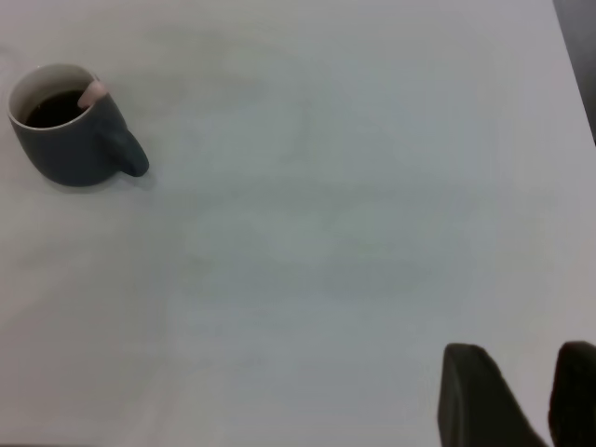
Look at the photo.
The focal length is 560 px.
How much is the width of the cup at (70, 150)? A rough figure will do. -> 10 cm
